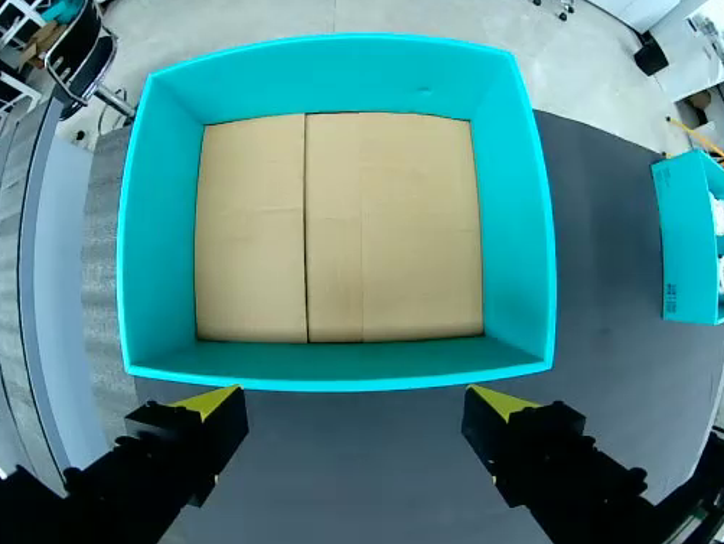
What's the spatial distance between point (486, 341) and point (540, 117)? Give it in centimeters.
~33.9 centimeters
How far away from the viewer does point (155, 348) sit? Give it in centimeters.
~24.4 centimeters
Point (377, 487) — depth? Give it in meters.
~0.343 meters
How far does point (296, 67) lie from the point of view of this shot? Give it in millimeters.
~249 millimeters
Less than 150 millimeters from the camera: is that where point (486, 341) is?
no
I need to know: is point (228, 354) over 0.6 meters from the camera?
no
